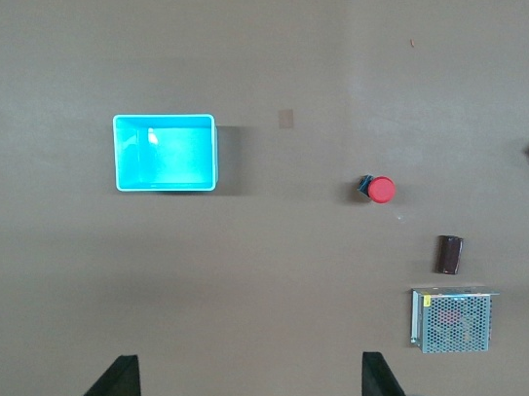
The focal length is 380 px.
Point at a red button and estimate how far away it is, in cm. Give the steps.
Location: (381, 189)
Opposite edges: (368, 189), (395, 189)
Size in pixels = 395 − 368 = 27 px
Actual size ≈ 3.8 cm
Distance = focal length × actual size / size in pixels = 380 × 3.8 / 27 = 53.5 cm
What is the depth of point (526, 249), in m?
0.63
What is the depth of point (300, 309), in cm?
64.5
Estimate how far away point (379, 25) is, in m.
0.59
